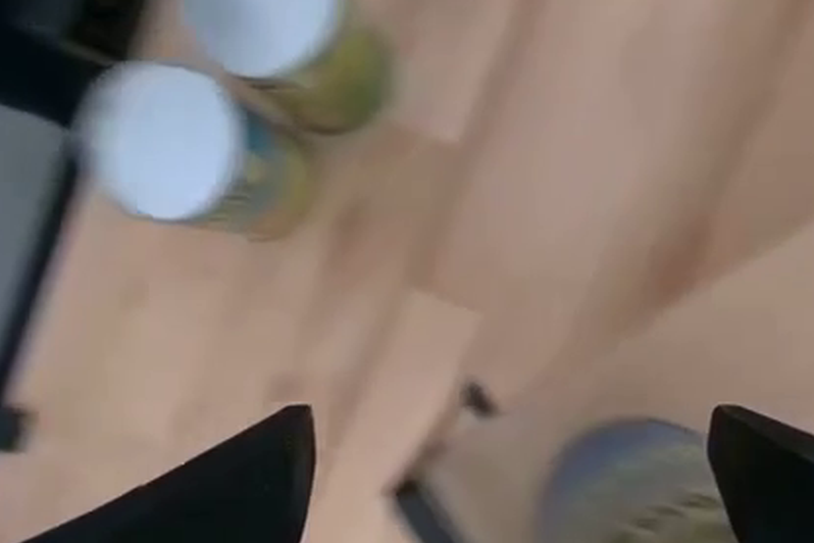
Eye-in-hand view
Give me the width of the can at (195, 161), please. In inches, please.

about 2.4 in

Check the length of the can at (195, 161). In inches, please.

about 4.3 in

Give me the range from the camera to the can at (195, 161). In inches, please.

about 10.2 in

